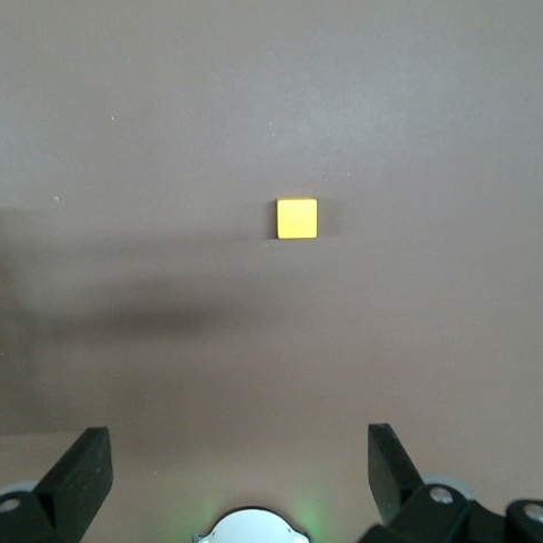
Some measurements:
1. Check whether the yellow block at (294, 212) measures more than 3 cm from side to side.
Yes
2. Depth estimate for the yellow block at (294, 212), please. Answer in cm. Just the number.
59.5
